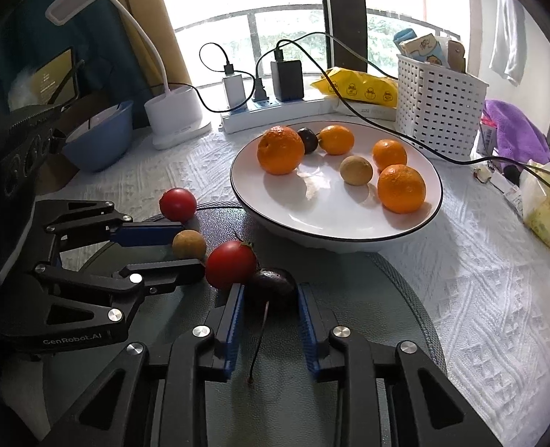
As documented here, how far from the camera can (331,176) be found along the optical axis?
0.20 meters

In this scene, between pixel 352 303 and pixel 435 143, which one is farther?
pixel 435 143

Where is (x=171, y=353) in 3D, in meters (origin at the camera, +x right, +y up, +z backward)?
(-0.035, -0.044, -0.061)

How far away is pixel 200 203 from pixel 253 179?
0.06 meters

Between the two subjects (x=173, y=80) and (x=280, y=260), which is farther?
(x=173, y=80)

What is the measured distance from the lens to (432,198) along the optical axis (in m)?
0.14

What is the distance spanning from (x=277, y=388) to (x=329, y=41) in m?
0.50

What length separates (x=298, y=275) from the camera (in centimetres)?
14.0

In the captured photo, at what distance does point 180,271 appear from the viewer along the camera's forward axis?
0.419 ft

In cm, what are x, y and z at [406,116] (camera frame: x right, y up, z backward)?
(16.4, 13.3, -22.1)

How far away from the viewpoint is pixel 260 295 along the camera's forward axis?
4.33 inches

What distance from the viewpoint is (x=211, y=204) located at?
7.87 inches

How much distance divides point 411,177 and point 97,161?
16.44 inches

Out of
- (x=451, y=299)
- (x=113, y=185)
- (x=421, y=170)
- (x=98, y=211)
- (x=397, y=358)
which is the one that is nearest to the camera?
(x=397, y=358)

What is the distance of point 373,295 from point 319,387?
6.4 centimetres

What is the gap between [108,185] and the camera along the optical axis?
25.7cm

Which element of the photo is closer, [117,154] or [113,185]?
[113,185]

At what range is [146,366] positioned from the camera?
5.7 centimetres

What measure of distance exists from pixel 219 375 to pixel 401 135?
27.8 centimetres

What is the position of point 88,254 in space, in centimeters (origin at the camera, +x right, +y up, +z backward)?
(-19.7, -3.1, -17.5)

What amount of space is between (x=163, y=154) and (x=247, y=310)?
0.896 feet

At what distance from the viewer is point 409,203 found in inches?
5.52

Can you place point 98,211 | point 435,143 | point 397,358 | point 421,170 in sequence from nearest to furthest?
point 397,358, point 98,211, point 421,170, point 435,143
